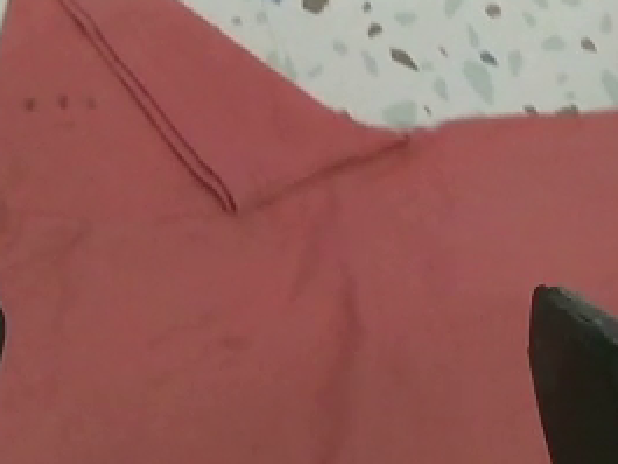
The actual distance between point (262, 222) and point (472, 145) is close to 0.130 m.
Between point (472, 145) and point (73, 15), the lens is nearest to point (73, 15).
Measured from the camera, point (507, 381) is 0.469 m away.
The depth at point (262, 222) is 0.441 m.
From where the picture was taken, point (418, 399) is about 0.450 m away.
The picture puts point (208, 276) at a depth of 0.425 m.
The distance between the camera and point (290, 362) comes out to 0.431 m.
